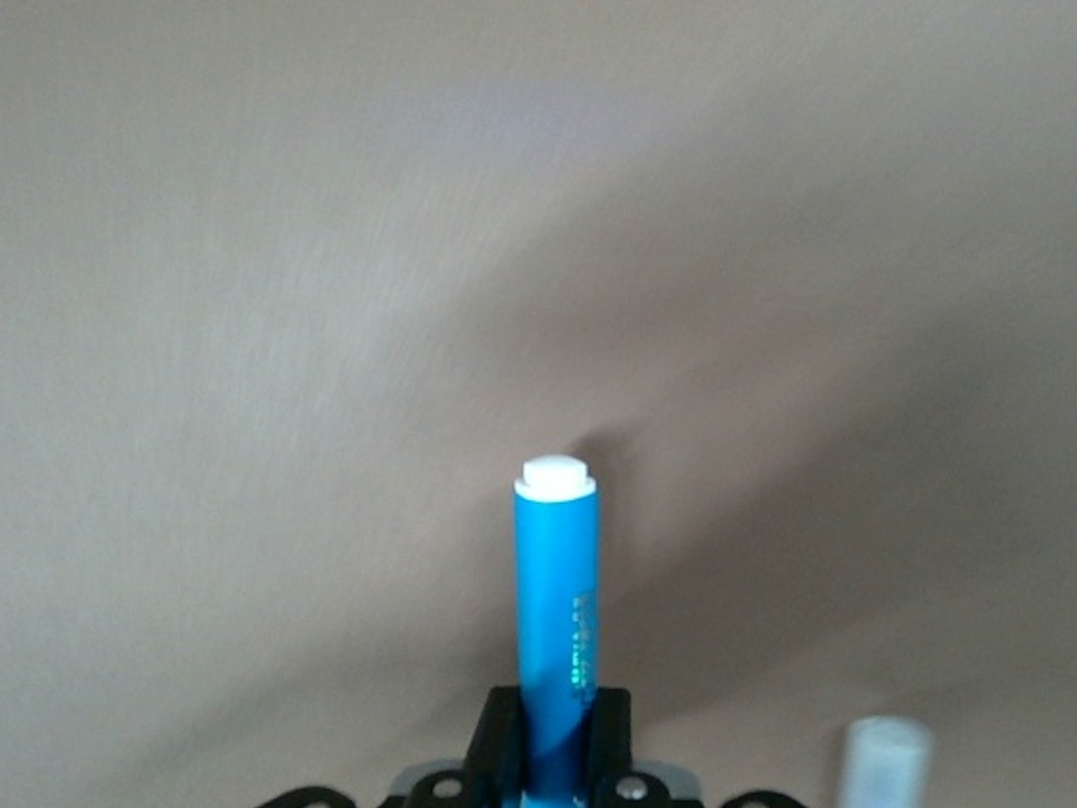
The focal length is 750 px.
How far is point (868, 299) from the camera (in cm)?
15.8
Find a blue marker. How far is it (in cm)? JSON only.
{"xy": [554, 491], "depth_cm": 13.5}
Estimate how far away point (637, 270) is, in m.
0.16
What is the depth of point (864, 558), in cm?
17.0
